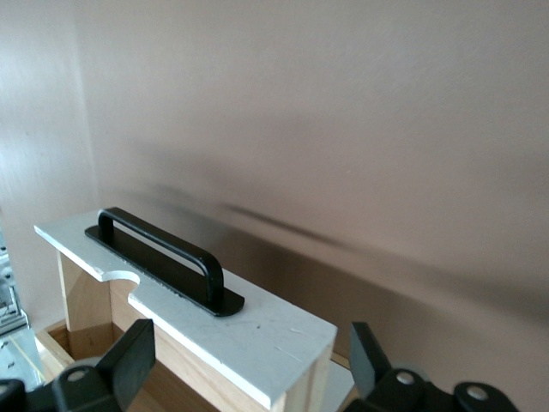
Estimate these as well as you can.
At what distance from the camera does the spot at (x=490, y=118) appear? About 0.234m.
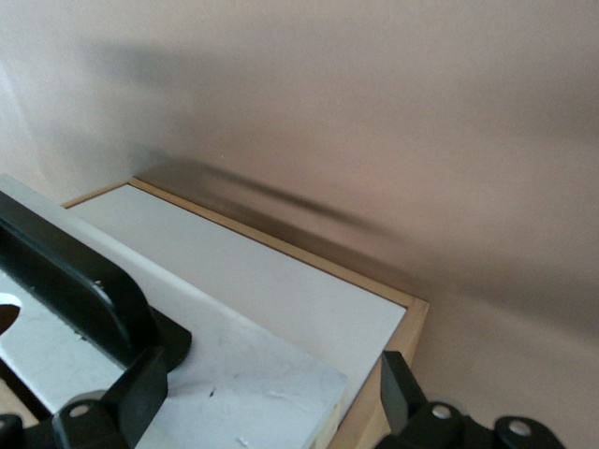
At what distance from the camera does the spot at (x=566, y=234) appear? About 0.177m.
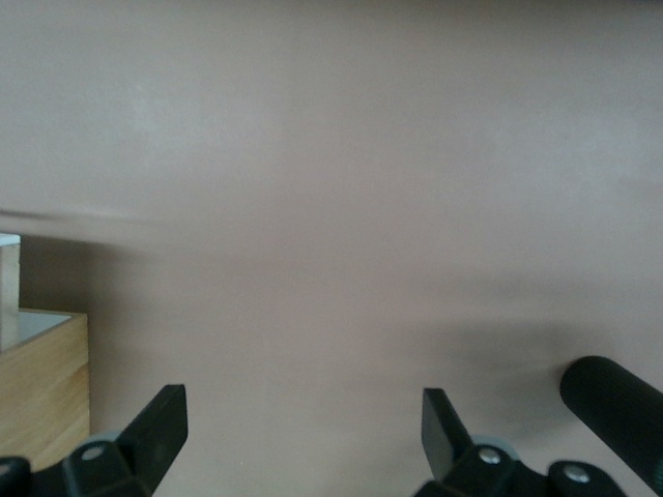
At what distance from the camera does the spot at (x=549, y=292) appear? About 0.558m.
